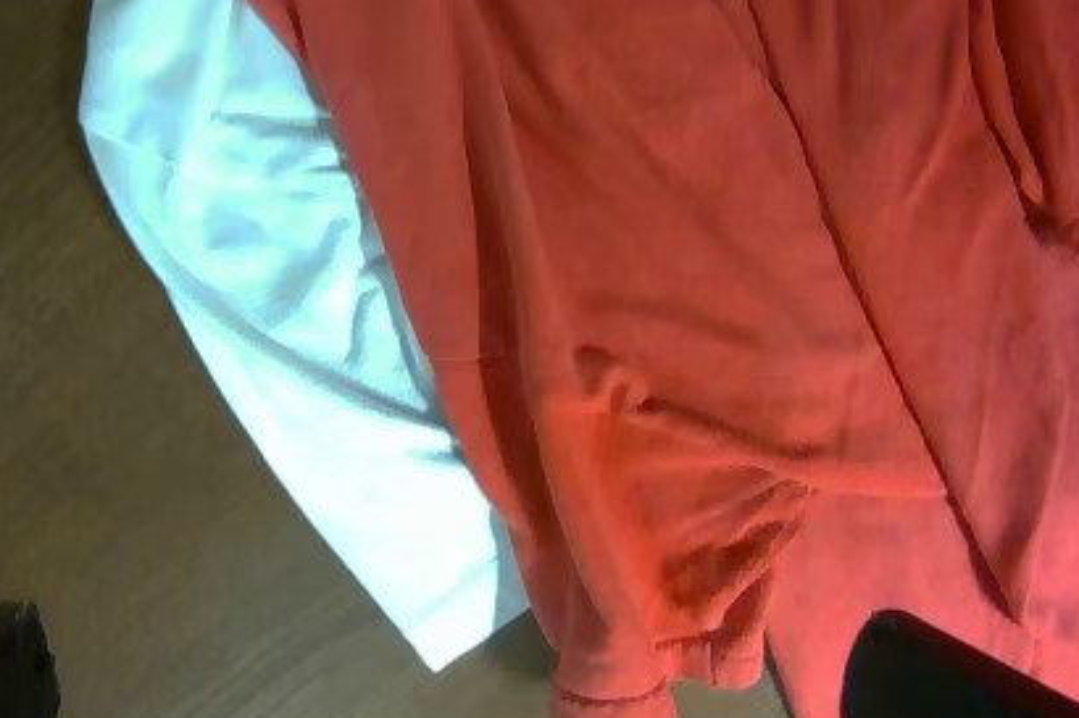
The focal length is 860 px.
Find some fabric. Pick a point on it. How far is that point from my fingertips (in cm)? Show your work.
Where the fingertips would meet: at (445, 652), depth ≈ 9.5 cm
Fabric: at (225, 174), depth ≈ 26.2 cm
Ahead = object depth − fingertip depth = 26.2 − 9.5 = 16.7 cm
Right of the fingertips ≈ -6.8 cm
Down from the fingertips ≈ -8.5 cm
Total distance = √(ahead² + right² + down²) = √(16.7² + (-6.8)² + (-8.5)²) = 19.9 cm
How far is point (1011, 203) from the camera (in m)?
0.26
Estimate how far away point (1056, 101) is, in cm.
24.5
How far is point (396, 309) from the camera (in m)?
0.27
